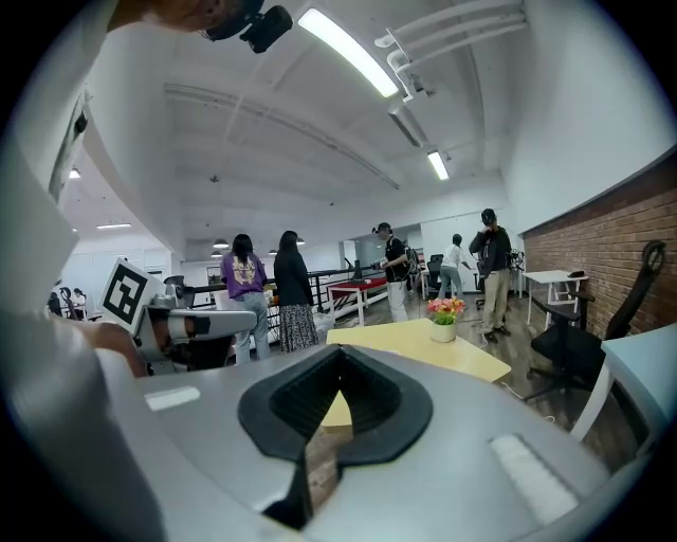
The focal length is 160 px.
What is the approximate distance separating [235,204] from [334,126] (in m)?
3.96

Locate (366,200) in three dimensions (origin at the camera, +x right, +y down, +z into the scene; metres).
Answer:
(0.838, -2.272, 5.378)

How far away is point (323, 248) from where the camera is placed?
620.4 centimetres

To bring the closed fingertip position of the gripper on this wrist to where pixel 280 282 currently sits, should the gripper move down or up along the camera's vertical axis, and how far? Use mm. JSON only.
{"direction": "down", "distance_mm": 131}

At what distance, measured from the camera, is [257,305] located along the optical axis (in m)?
1.43

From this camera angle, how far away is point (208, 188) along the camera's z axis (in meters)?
3.22

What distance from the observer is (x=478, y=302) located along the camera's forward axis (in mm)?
2800

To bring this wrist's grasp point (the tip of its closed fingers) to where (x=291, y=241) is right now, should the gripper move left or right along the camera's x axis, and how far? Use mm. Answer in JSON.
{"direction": "left", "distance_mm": 568}

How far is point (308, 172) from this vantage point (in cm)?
359.6

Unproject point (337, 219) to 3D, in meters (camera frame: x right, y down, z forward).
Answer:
(-0.189, -1.777, 6.123)

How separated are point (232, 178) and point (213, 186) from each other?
677 millimetres

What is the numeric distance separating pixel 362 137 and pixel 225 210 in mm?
4614

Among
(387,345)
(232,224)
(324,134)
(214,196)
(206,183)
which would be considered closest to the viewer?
(387,345)

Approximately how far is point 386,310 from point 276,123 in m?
4.20

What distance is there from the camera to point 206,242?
18.139 feet

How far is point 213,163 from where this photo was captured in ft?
8.05

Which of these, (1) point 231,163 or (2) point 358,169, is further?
(2) point 358,169

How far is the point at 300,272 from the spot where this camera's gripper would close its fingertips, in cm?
157.9

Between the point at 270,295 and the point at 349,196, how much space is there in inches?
176.05

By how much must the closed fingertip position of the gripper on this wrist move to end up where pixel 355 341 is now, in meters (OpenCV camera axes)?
(0.071, 0.317, 0.618)

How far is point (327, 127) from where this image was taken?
87.43 inches

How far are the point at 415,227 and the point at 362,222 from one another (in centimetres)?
182.6

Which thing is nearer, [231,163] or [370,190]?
[231,163]

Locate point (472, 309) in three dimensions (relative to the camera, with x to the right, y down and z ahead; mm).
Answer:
(2530, 876, 2555)

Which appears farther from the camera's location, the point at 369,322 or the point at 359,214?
the point at 359,214

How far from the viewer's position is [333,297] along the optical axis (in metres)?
2.97

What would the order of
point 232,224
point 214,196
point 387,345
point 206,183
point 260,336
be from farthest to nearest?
point 232,224 > point 214,196 > point 206,183 > point 260,336 > point 387,345
